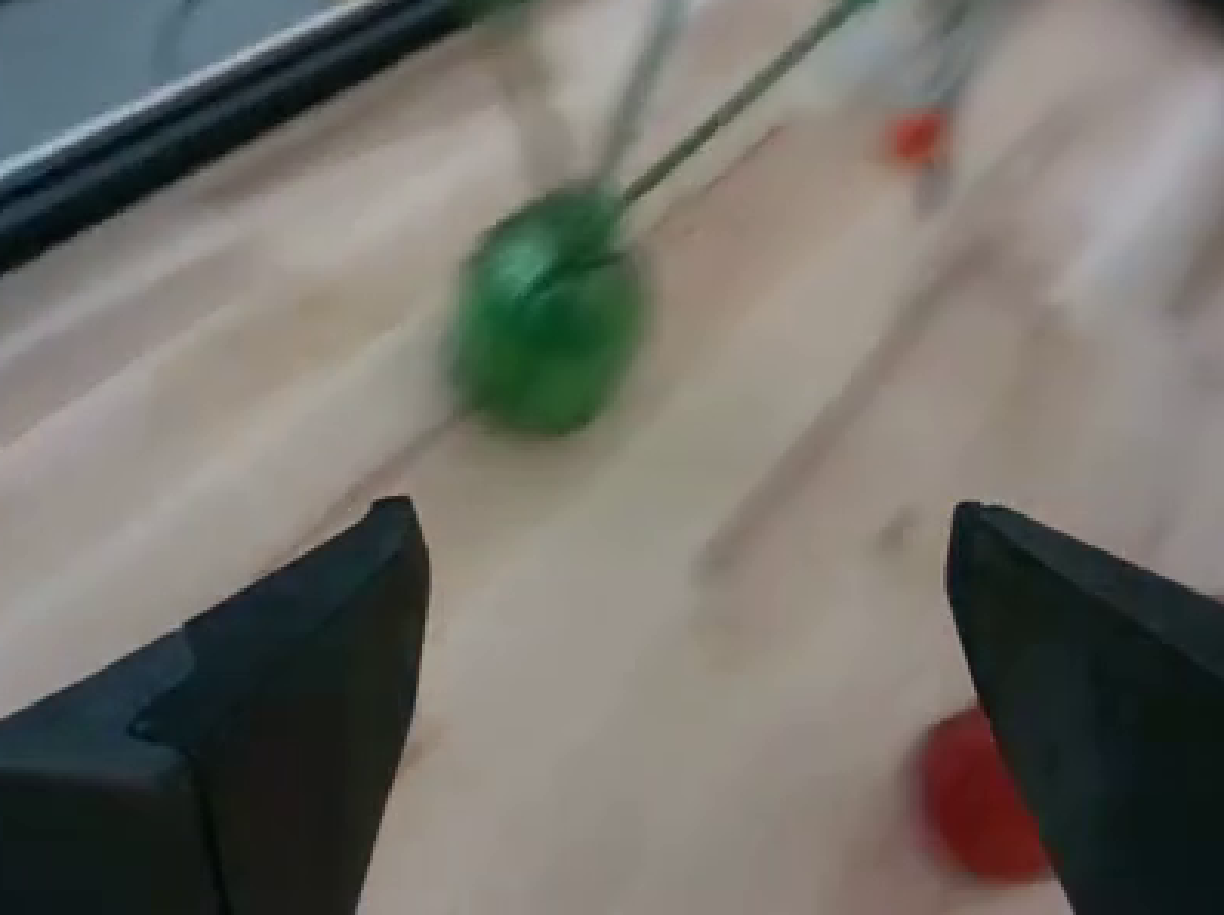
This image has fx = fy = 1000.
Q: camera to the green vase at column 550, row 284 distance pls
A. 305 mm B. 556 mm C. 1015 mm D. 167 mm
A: A
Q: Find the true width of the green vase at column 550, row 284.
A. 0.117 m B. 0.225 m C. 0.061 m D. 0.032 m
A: C
